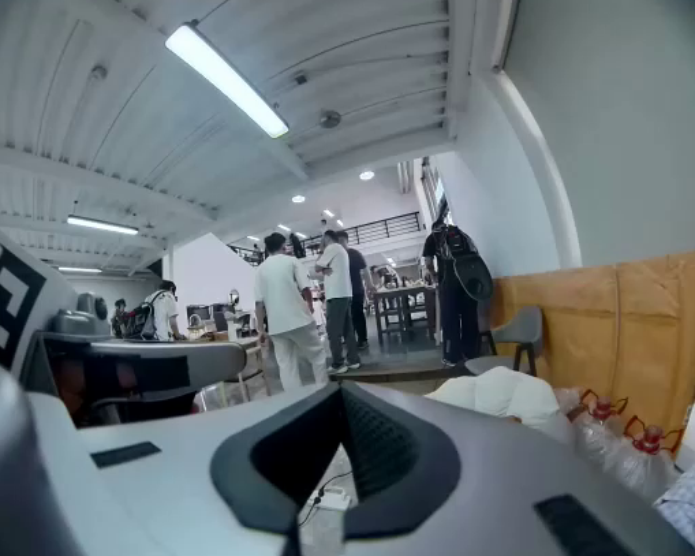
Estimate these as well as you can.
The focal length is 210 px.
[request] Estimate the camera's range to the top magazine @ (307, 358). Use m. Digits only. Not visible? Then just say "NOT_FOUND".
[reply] NOT_FOUND
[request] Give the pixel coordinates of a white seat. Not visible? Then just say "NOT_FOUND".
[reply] (507, 399)
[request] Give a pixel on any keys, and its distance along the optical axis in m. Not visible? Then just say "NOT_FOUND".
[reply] NOT_FOUND
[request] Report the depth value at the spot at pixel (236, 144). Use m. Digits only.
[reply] 1.88
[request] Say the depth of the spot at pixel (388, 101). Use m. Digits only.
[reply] 1.71
